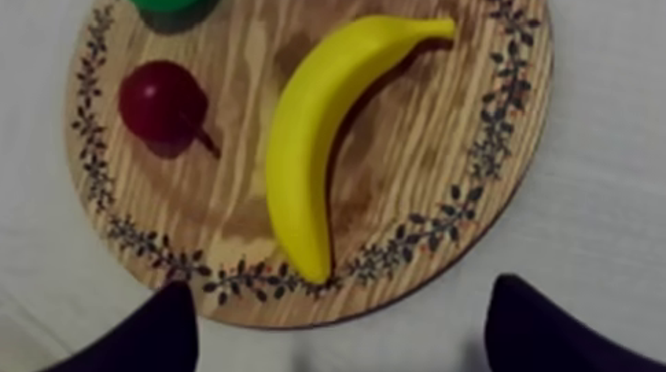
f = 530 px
Q1. Depth estimate for the point at (375,91), please. (Unit: centimeters) Return JSON.
A1. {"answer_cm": 30.6}

Q2. Give me the range from the camera to the point at (78,335). (Unit: centimeters) Return JSON.
A2. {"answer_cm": 33.5}

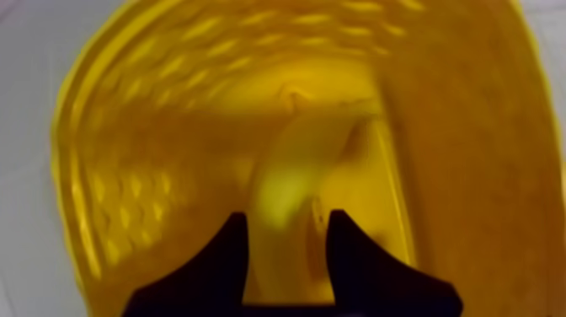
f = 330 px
Q3. Depth estimate for the point at (545,63), please. (Unit: centimeters) Return JSON.
A3. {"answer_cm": 17.8}

Q4. Give me the range from the camera to the point at (132,126). (Unit: centimeters) Return JSON.
A4. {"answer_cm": 15.5}

